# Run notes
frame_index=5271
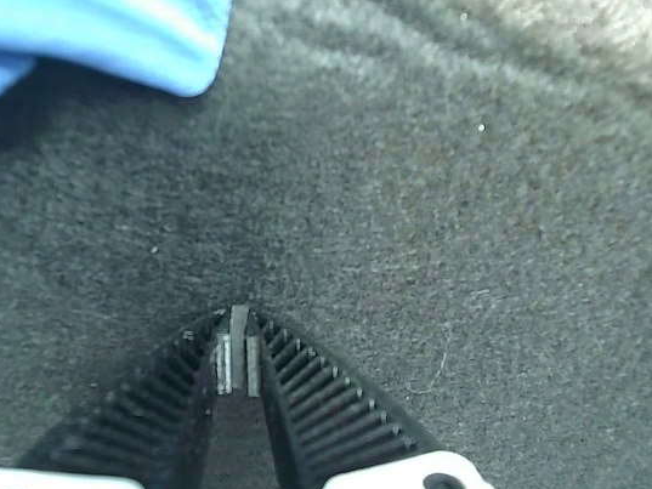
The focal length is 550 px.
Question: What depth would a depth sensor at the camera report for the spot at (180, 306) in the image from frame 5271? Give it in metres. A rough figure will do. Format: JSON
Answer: {"result_m": 0.14}

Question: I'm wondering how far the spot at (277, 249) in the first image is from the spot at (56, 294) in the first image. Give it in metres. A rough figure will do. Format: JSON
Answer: {"result_m": 0.05}

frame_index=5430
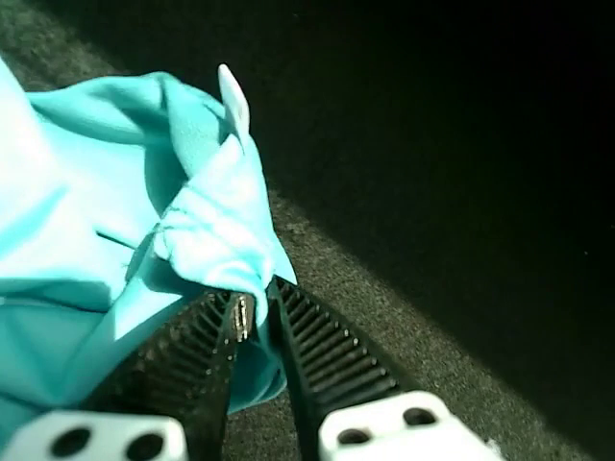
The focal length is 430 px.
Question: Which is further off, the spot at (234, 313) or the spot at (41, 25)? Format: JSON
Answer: {"result": "spot at (41, 25)"}

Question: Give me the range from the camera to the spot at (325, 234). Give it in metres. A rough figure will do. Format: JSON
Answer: {"result_m": 0.20}

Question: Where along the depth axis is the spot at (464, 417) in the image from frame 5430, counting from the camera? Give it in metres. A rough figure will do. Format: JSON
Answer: {"result_m": 0.21}

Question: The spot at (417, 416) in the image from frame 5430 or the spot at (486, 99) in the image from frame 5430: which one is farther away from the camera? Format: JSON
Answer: {"result": "spot at (486, 99) in the image from frame 5430"}

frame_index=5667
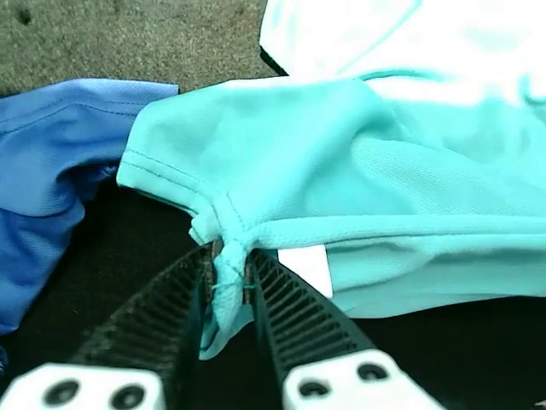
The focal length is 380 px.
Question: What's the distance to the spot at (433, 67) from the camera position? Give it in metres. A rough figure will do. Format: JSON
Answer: {"result_m": 0.22}

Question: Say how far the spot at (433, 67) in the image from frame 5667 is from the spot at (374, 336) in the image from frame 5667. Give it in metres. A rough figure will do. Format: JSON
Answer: {"result_m": 0.16}

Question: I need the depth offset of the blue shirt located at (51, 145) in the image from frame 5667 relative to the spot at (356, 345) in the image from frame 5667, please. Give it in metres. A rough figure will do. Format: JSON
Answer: {"result_m": 0.12}

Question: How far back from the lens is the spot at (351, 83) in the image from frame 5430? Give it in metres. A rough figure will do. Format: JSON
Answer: {"result_m": 0.21}

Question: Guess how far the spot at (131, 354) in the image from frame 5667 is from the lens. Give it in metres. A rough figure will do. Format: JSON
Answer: {"result_m": 0.08}

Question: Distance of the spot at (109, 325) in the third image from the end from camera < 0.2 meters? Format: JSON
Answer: {"result": true}

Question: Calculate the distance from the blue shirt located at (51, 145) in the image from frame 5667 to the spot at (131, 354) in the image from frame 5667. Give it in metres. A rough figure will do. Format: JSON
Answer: {"result_m": 0.16}

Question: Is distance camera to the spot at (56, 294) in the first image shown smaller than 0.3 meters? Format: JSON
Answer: {"result": true}

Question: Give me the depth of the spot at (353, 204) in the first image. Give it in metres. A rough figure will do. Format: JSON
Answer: {"result_m": 0.14}

